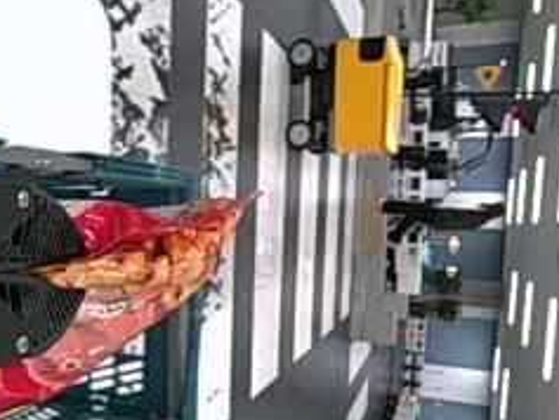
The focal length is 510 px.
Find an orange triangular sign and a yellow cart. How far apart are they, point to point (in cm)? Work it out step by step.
Orange triangular sign: pixel (489, 71), depth ~ 346.0 cm
Yellow cart: pixel (354, 69), depth ~ 325.4 cm
Gap in the image plane ~ 96.5 cm
Depth gap = 346.0 - 325.4 = 20.6 cm
Total distance = sqrt(gap in the image plane**2 + depth gap**2) = sqrt(96.5**2 + 20.6**2) = 98.7 cm
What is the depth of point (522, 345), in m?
9.679
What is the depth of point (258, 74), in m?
2.947
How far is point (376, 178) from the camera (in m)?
7.093
